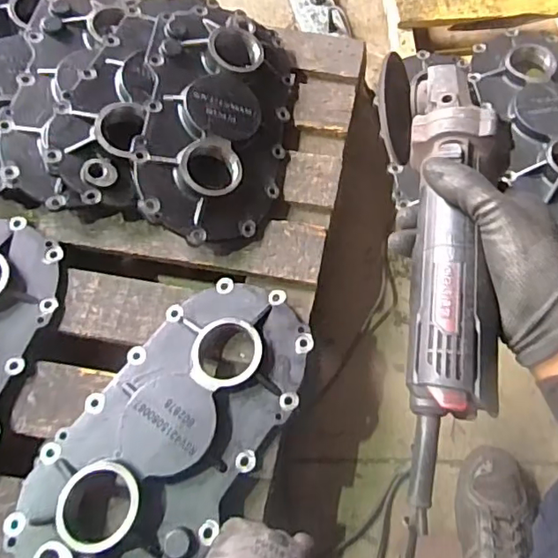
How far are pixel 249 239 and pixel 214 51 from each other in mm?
302

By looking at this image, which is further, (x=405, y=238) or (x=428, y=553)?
(x=428, y=553)

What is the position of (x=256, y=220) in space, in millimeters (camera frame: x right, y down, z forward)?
(-30, -88, 821)

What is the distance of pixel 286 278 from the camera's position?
79.9 centimetres

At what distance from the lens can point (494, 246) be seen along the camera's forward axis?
13.43 inches

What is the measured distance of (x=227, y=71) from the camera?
848mm

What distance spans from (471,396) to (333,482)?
0.537m

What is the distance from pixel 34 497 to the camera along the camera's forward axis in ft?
2.324

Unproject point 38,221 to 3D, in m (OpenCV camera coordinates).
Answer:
(-0.350, -0.090, 0.865)

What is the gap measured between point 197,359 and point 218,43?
479 mm

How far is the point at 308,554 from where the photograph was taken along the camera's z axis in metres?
0.505

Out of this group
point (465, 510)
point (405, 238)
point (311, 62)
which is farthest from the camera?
point (311, 62)

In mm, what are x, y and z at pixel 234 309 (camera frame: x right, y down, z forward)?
(-56, 38, 778)

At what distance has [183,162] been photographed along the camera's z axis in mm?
783

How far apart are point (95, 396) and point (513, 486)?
0.548 m

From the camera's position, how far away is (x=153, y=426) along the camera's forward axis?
2.331ft

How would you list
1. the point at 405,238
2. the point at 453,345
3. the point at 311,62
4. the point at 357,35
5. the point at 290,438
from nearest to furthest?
the point at 453,345, the point at 405,238, the point at 290,438, the point at 311,62, the point at 357,35

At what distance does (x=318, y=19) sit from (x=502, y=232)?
36.83 inches

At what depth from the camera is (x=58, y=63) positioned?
0.871 m

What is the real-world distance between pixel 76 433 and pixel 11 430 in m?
0.084

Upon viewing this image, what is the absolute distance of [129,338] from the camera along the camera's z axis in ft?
2.596

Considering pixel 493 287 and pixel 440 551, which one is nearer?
pixel 493 287

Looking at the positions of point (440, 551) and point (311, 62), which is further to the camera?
point (311, 62)
